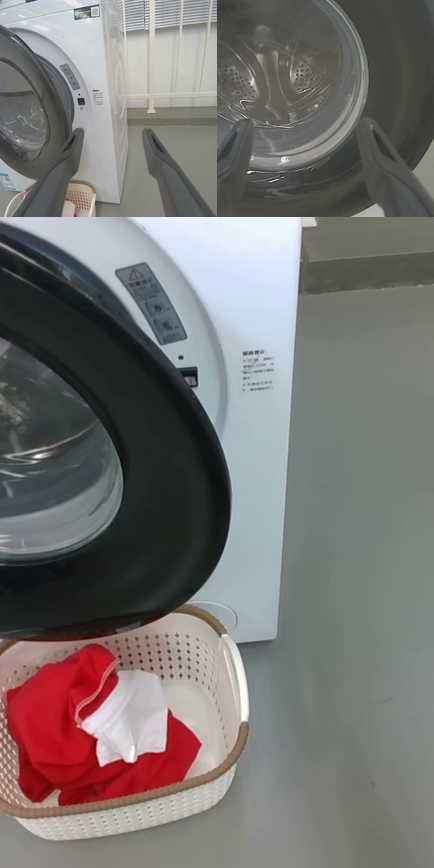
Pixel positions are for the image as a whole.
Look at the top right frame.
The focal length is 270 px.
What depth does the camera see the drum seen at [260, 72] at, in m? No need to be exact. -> 0.45 m
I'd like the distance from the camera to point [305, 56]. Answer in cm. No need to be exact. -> 44 cm
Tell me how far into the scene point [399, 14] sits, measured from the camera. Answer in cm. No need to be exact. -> 31 cm
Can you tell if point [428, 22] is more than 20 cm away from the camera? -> Yes
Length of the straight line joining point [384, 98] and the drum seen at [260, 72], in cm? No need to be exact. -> 21 cm
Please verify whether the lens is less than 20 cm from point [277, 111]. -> No
